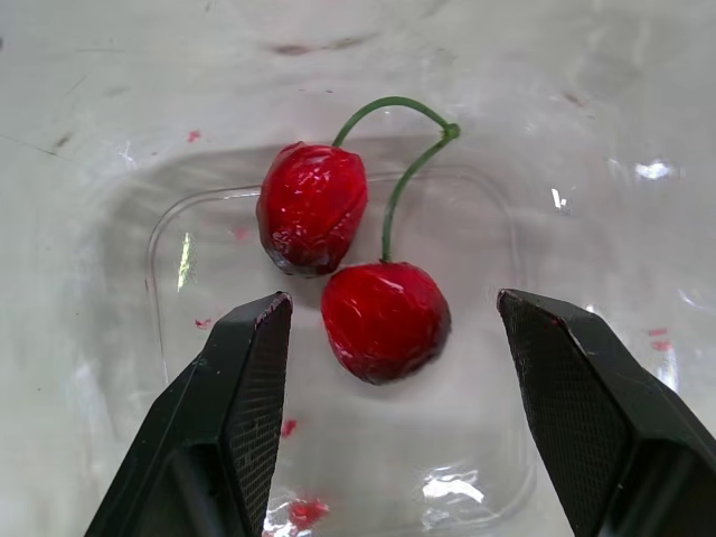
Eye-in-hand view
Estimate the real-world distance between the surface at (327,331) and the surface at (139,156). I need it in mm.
It's about 70 mm.

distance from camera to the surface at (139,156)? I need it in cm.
About 11.8 cm from the camera.

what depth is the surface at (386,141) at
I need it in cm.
Looks like 11.9 cm.

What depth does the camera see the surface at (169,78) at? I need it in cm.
11.8 cm or so.

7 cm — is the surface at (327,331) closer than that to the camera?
no

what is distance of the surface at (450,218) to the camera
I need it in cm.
11.9 cm.

